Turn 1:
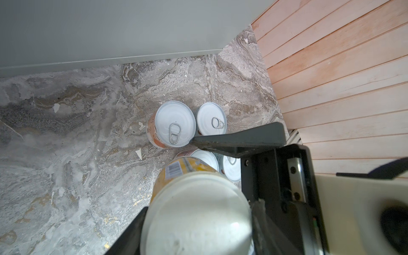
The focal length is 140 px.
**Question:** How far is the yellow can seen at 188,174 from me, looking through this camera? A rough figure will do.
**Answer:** Approximately 8 cm.

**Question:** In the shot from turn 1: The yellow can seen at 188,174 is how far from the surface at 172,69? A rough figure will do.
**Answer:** Approximately 29 cm.

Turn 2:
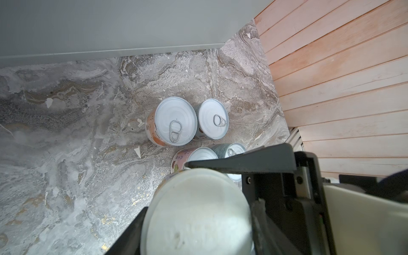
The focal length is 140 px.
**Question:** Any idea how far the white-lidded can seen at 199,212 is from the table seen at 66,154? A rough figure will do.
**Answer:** Approximately 22 cm.

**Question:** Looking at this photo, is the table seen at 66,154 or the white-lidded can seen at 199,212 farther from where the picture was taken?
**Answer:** The table.

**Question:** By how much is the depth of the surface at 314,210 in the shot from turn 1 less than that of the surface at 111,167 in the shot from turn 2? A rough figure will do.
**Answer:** 12 cm.

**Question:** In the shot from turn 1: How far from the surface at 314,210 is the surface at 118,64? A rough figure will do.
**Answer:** Approximately 33 cm.

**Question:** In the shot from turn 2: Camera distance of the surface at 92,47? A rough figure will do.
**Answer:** Approximately 20 cm.

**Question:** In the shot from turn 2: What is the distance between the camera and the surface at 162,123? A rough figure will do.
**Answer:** Approximately 22 cm.

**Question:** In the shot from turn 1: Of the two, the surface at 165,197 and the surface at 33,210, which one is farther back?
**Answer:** The surface at 33,210.

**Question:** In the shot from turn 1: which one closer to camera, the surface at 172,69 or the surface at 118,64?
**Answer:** The surface at 118,64.

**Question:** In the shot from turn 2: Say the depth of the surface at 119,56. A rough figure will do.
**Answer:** Approximately 25 cm.

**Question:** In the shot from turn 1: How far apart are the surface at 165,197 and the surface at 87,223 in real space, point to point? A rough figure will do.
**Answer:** Approximately 22 cm.

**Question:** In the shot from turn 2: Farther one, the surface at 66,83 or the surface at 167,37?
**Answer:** The surface at 167,37.

